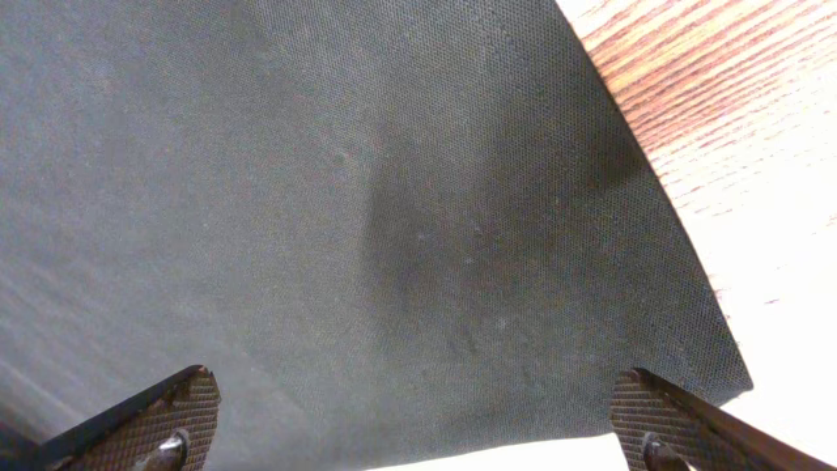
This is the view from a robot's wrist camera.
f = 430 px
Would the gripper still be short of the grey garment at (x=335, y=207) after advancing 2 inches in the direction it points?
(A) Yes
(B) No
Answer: (A) Yes
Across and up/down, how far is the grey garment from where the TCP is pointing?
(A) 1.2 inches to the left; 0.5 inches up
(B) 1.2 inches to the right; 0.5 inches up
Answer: (A) 1.2 inches to the left; 0.5 inches up
